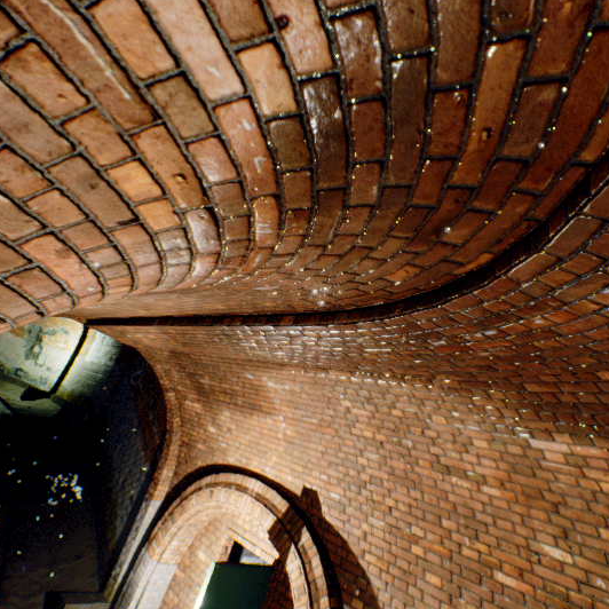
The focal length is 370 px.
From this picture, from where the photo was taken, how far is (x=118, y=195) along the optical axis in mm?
918

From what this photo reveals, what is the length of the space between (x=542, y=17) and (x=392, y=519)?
13.9 ft

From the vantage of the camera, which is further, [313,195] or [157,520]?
[157,520]

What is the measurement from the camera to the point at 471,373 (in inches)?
89.2

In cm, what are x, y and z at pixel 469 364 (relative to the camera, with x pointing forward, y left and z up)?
(214, -99, -36)

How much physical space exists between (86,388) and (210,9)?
46.4 ft

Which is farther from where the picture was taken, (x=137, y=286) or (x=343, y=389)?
(x=343, y=389)

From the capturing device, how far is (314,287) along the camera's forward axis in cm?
197

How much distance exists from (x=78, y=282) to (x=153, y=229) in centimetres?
31

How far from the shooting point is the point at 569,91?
2.57 ft

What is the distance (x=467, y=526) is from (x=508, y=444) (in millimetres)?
1056

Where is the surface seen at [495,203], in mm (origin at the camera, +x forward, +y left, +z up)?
(1117, -597, 316)

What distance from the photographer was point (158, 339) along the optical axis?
4985mm

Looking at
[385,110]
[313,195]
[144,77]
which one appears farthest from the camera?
[313,195]

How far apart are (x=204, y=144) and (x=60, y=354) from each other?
59.8 feet

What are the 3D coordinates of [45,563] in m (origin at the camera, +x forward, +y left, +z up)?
(6.76, 4.62, -4.65)

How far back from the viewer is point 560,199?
41.8 inches

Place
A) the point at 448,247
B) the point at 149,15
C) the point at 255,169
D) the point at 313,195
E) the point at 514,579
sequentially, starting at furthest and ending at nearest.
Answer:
the point at 514,579, the point at 448,247, the point at 313,195, the point at 255,169, the point at 149,15

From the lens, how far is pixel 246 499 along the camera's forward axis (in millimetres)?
5152

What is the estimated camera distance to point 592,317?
1327 millimetres

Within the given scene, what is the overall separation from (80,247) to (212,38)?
64 centimetres

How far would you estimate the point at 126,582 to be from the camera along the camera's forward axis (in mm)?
5992

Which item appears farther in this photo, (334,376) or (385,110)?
(334,376)
